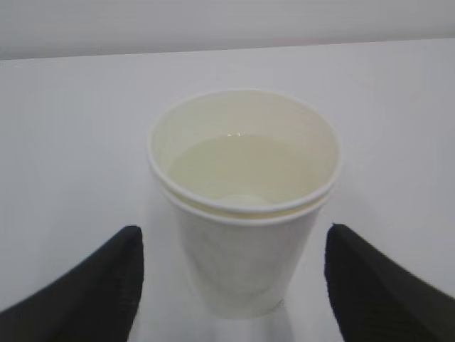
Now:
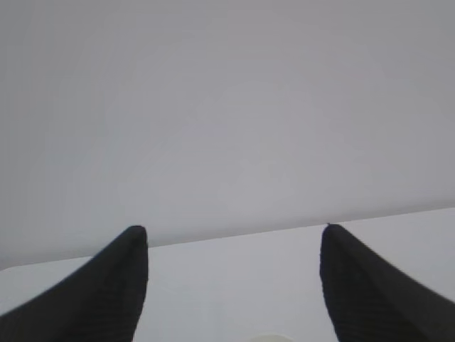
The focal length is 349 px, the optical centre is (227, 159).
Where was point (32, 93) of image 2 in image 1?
out of view
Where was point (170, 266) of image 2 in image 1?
[111, 80]
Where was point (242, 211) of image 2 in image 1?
[214, 18]
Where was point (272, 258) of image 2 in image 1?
[250, 76]
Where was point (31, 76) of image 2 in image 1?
out of view
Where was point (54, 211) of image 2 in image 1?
out of view
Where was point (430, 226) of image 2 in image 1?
[454, 52]
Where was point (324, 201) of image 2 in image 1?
[325, 14]
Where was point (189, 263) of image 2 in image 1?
[138, 77]
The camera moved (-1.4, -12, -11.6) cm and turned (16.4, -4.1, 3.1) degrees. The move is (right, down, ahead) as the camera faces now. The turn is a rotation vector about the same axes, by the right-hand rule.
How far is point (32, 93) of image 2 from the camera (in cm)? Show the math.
In image 1: out of view, so can't triangulate
Depth ≈ 42.9 cm
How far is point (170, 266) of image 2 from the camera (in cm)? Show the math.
In image 1: (111, 80)
Lens distortion: small
Corrected for the turn = (111, 80) rotated by (-16.4, 4.1, -3.1) degrees = (139, 187)
Shift in y = 187 - 266 = -79 px
Pixels from centre = 187 - 159 = 28 px
Depth = (focal length * move down - pixels from centre * move ahead) / shift = (349 * (-12) - 28 * (-11.6)) / (-79) = (-4188 - (-324.8)) / (-79) = -3863.2 / (-79) = 48.9 cm
